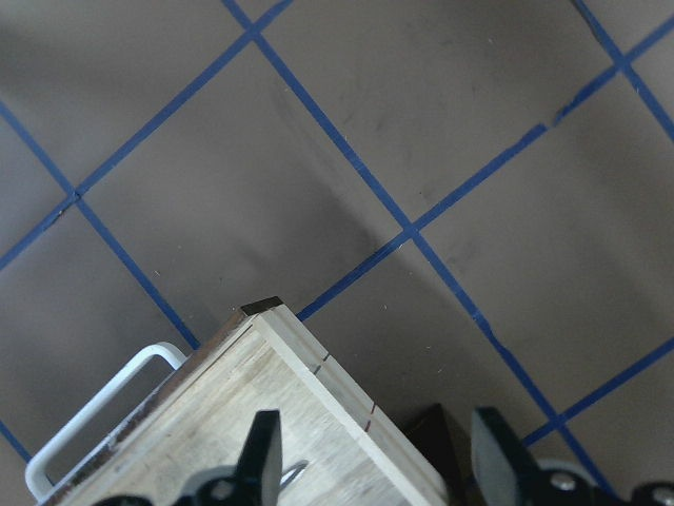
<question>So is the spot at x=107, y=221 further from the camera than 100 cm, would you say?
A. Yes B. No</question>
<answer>B</answer>
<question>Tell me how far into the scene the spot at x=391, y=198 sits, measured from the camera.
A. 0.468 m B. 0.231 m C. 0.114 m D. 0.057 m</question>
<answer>A</answer>
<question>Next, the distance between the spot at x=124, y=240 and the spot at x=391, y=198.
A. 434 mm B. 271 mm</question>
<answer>B</answer>
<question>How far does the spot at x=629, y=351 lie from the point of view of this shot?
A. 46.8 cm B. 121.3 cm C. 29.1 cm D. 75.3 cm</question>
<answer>A</answer>
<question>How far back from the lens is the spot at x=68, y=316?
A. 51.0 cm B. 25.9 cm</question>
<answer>A</answer>
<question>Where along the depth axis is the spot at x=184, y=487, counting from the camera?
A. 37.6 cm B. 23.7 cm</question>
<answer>A</answer>
